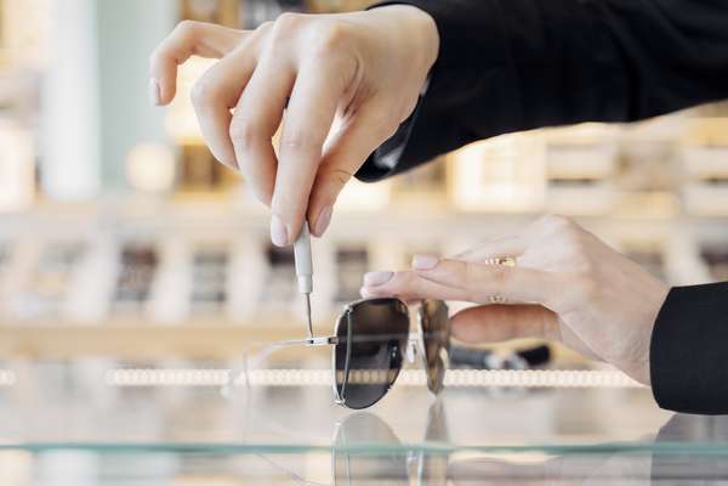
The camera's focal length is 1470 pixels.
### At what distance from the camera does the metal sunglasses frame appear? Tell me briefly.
From the viewpoint of this photo, the metal sunglasses frame is 70.4 centimetres away.

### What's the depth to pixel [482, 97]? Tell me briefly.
Looking through the camera, pixel [482, 97] is about 79.8 centimetres away.

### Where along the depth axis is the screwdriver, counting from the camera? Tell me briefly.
From the lens, the screwdriver is about 68.5 centimetres away.

